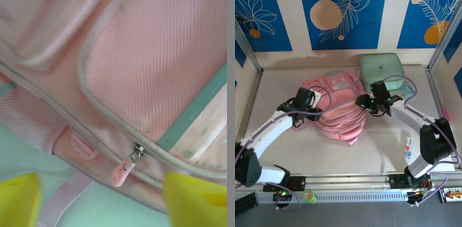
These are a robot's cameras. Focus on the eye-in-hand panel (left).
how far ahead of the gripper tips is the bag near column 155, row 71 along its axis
6.1 cm in the pointing direction.
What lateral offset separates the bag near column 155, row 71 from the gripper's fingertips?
Probably 3.8 cm right.
